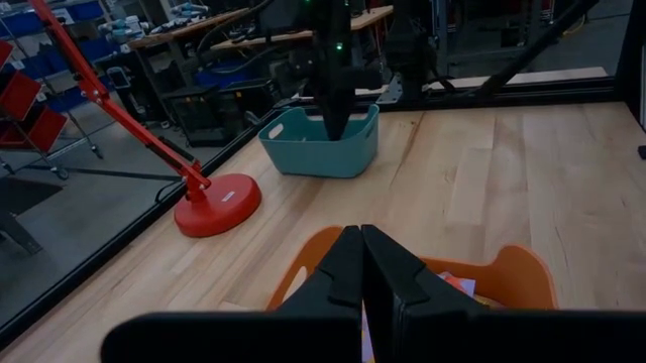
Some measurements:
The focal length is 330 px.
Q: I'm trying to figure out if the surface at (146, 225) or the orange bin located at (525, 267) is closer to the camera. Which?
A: the orange bin located at (525, 267)
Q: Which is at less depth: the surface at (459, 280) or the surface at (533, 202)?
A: the surface at (459, 280)
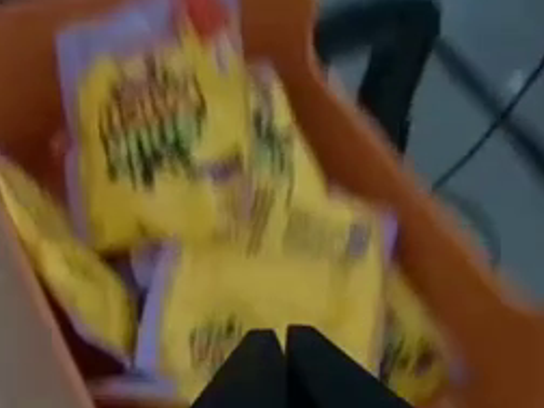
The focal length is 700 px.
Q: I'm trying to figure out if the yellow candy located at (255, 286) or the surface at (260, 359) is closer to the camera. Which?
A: the surface at (260, 359)
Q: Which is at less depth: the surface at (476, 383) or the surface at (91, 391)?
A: the surface at (91, 391)
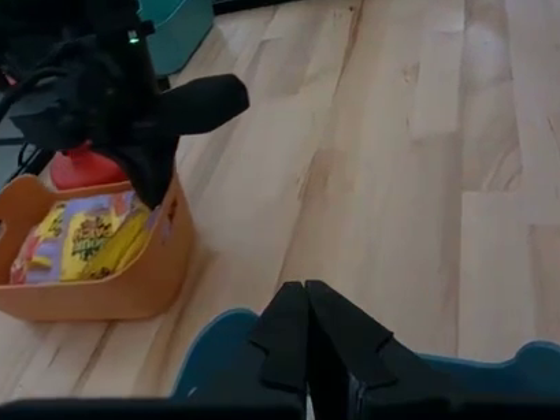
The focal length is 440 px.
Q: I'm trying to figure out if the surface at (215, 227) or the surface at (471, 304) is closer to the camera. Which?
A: the surface at (471, 304)
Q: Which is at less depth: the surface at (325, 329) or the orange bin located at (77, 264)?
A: the surface at (325, 329)
